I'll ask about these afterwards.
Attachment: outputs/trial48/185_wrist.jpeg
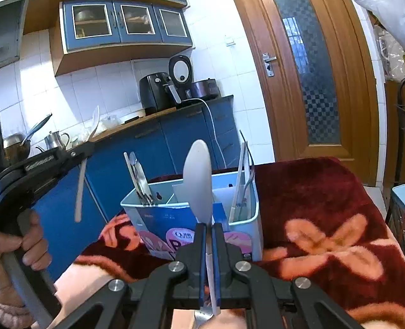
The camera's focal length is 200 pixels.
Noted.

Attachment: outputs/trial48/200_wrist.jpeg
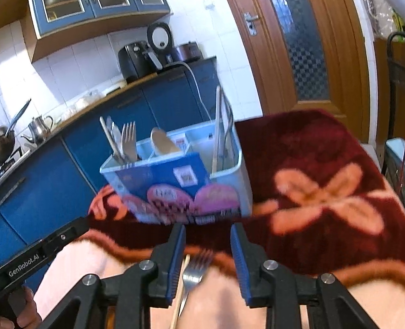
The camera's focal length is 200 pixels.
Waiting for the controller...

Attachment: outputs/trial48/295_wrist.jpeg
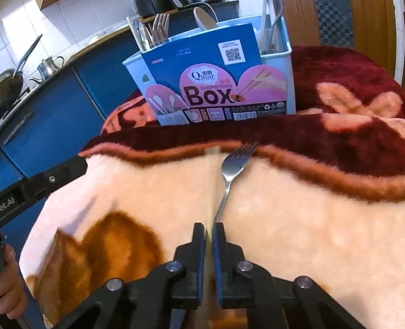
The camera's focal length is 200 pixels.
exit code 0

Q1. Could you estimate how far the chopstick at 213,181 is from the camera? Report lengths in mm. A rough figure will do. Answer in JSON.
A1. {"value_mm": 160}

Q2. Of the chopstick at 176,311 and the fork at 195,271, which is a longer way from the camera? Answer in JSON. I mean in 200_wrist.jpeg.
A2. {"value": "fork"}

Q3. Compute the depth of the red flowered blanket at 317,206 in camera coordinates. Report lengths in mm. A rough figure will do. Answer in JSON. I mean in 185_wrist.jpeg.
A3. {"value_mm": 285}

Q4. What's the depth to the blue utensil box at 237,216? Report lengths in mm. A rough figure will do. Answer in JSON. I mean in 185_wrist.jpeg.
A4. {"value_mm": 263}

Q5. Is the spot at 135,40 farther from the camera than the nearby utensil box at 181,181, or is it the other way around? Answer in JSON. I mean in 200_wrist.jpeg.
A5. {"value": "spot at 135,40"}

